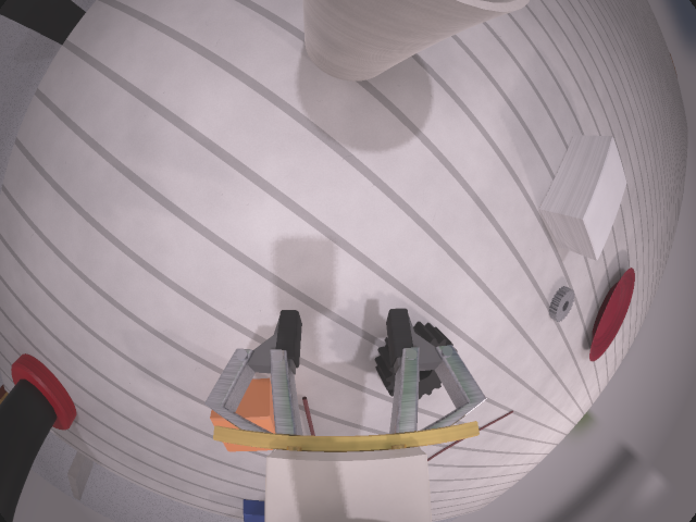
Input: Compute the depth of pixel (94, 150) in camera coordinates. Give it in centimeters.
Output: 10.0
Input: Which is farther from the spot the photo was taken from, the plate seen at (611, 314) or the block seen at (585, 195)?
Output: plate
Input: Let me check the distance from pixel (630, 166) to the block seen at (585, 195). Give it in centimeters.
Output: 26.3
Input: Which one's nearer, the gear seen at (559, 301) or pixel (319, 302)?
Output: pixel (319, 302)
Input: how far is it the gear seen at (559, 301) to pixel (181, 325)
Give it in centimeters.
Output: 33.8
Input: Where along the depth axis is pixel (141, 91), counting from the camera, in centimeters?
Output: 9.9
Input: how much behind pixel (157, 206) is pixel (630, 166)
Give it in centimeters.
Output: 9.7
